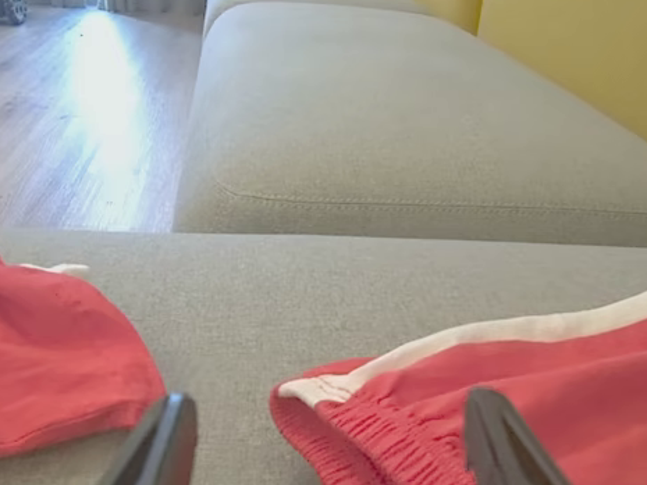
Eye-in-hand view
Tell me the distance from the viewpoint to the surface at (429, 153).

Around 27.5 inches.

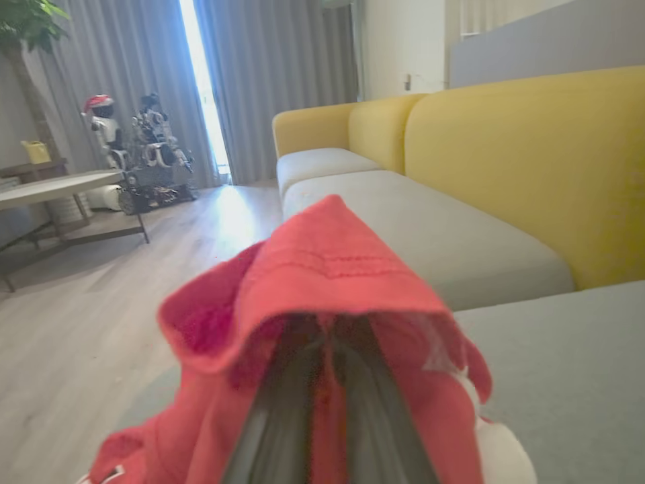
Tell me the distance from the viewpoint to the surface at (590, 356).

Around 13.5 inches.

